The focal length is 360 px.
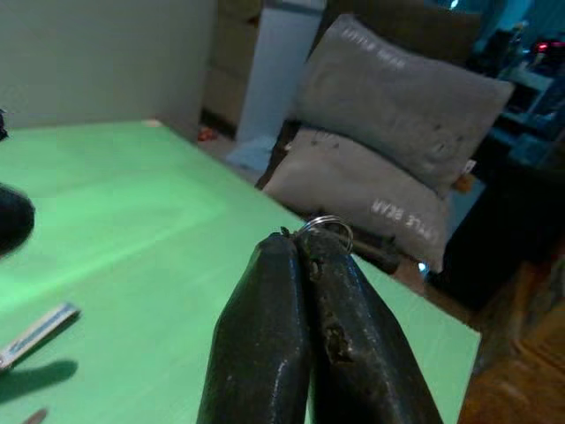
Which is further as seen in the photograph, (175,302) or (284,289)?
(175,302)

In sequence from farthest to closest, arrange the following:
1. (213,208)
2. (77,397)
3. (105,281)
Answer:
(213,208) → (105,281) → (77,397)

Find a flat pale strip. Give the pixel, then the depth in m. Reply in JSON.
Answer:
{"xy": [40, 330], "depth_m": 0.263}

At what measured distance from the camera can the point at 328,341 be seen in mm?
61

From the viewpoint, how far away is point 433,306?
0.420 metres

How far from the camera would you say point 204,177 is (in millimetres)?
528

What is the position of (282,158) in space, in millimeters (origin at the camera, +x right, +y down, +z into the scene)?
(3, -123, 872)

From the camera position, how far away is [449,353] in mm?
360

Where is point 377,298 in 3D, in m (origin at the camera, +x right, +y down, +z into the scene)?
(0.019, 0.017, 0.070)

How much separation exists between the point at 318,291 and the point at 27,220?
0.262 ft

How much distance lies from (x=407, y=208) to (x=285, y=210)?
339mm

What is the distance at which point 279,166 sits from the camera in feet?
2.667

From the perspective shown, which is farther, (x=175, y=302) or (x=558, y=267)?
(x=558, y=267)

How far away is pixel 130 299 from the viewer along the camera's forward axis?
320mm

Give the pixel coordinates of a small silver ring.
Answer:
(325, 224)

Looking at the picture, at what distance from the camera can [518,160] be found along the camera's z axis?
0.962 meters

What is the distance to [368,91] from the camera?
2.538 feet

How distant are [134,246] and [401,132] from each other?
60.0 centimetres

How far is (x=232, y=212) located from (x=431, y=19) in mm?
687
